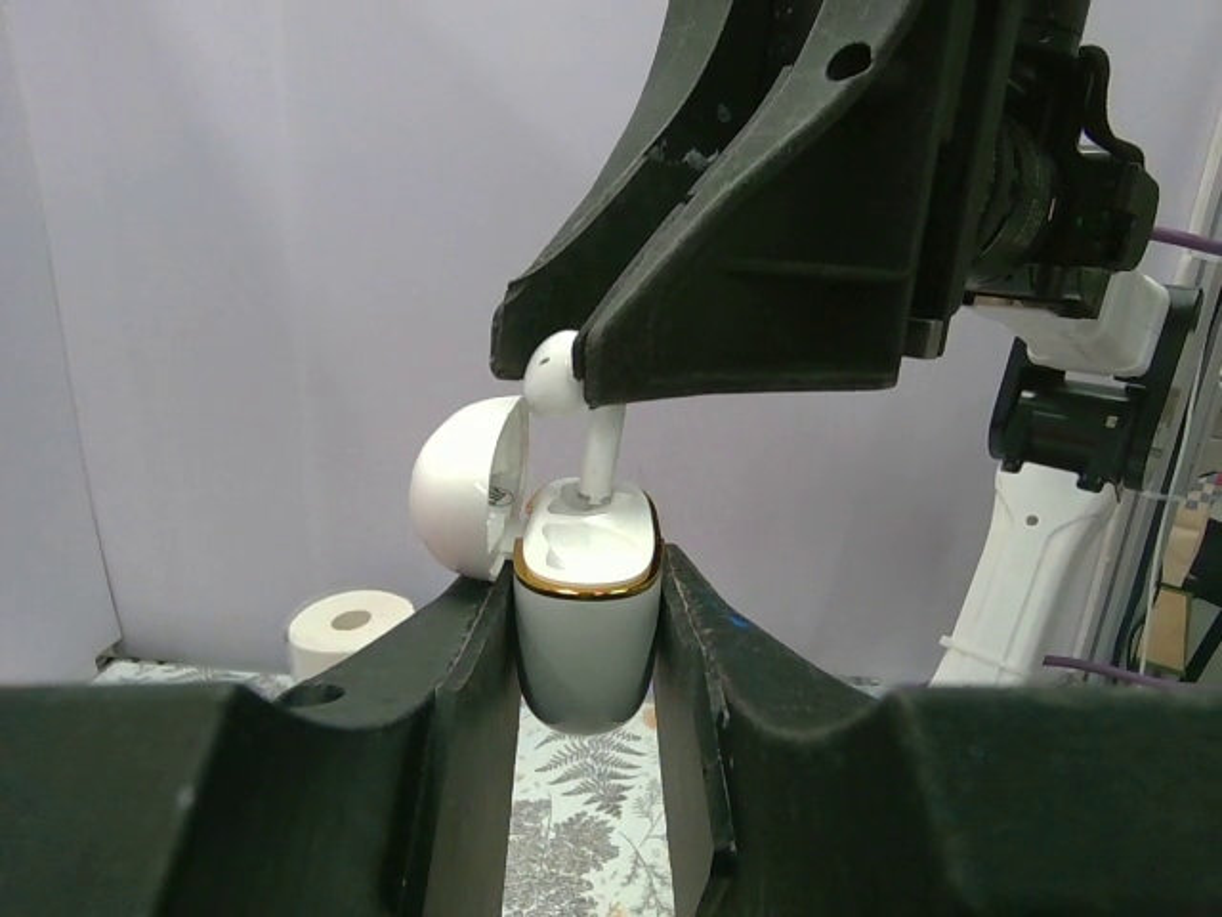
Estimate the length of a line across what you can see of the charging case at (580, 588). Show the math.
True size ≈ 5.0 cm
Opposite edges: (464, 409), (646, 690)
Size in pixels = √((646 - 464)² + (690 - 409)²) = 335 px
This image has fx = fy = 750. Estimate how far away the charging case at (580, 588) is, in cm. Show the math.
Depth = focal length · true size / size in pixels = 750 · 5.0 / 335 = 11.2 cm
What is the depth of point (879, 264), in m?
0.14
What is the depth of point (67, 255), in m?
0.71
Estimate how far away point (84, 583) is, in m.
0.79
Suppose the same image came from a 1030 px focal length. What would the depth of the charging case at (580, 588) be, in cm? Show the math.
Depth = focal length · true size / size in pixels = 1030 · 5.0 / 335 = 15.4 cm
